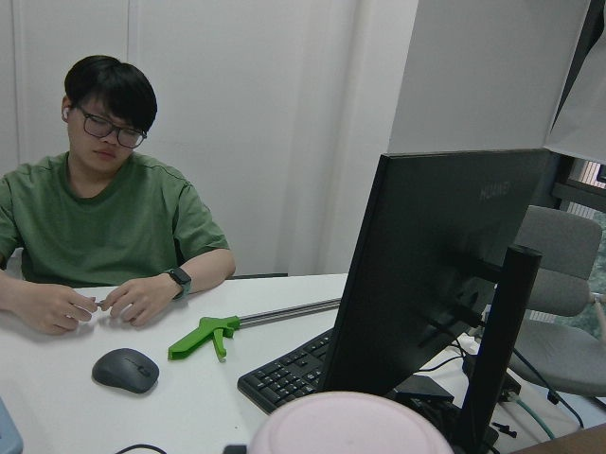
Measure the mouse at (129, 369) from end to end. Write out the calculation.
Real size ≈ 9.8 cm
Endpoints: (97, 361), (157, 377)
Apparent size = √((157 - 97)² + (377 - 361)²) = 62 px
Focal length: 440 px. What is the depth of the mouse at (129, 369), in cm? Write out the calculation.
Depth = focal length · real size / apparent size = 440 · 9.8 / 62 = 69.5 cm
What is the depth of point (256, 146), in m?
2.277
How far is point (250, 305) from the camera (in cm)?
97.7
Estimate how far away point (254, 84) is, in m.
2.168
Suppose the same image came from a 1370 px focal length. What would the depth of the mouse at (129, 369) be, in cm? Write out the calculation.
Depth = focal length · real size / apparent size = 1370 · 9.8 / 62 = 216.5 cm
